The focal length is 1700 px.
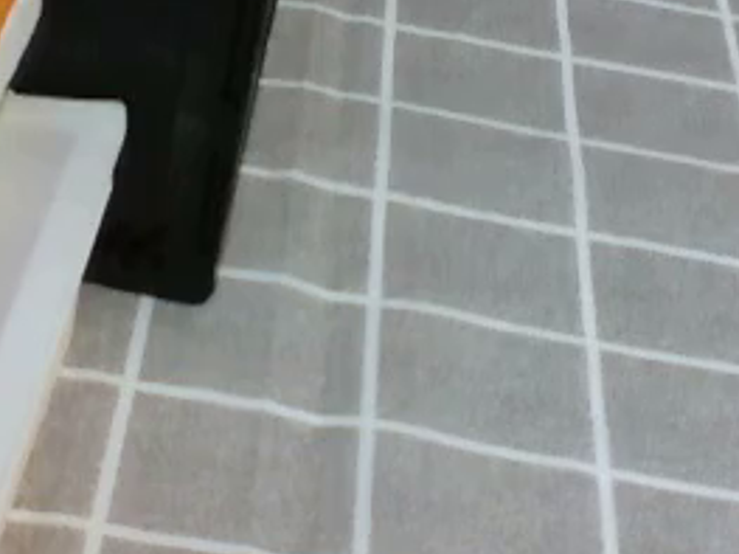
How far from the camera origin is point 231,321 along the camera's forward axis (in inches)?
14.05

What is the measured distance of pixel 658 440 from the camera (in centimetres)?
35.9

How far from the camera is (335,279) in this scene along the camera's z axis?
0.376 m

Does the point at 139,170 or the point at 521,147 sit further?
the point at 521,147

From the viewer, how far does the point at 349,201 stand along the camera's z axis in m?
0.399

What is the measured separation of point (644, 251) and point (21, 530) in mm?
174

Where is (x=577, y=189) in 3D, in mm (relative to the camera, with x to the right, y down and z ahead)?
(51, -21, 422)

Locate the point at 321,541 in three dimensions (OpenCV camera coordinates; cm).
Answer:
(-0.9, 4.9, 31.6)

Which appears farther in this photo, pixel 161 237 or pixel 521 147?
pixel 521 147

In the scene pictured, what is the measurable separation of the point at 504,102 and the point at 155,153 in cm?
13.7

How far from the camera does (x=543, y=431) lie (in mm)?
353

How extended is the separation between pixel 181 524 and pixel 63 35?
9.4 centimetres

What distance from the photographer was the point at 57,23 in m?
0.316

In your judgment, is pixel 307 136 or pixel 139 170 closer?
pixel 139 170

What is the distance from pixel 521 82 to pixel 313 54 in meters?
0.056

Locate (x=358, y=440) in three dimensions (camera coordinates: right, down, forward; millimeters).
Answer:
(-2, 32, 338)

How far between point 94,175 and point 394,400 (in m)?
0.079

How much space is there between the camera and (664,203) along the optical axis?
425 millimetres

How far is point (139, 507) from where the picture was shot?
1.023 feet

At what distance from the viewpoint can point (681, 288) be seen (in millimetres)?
400

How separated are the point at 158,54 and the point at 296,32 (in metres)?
0.135
